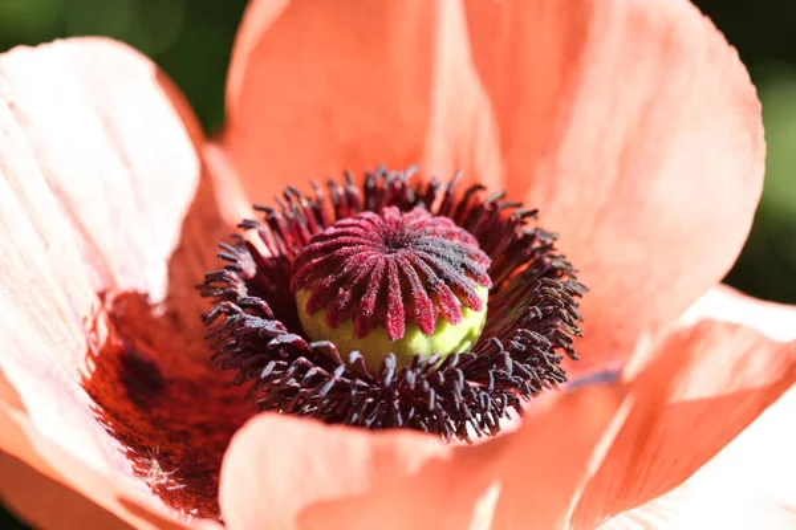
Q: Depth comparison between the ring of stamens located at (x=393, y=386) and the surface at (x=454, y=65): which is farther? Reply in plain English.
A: Depth comparison of the ring of stamens located at (x=393, y=386) and the surface at (x=454, y=65): the farther is the surface at (x=454, y=65).
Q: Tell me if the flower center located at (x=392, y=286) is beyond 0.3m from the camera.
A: No.
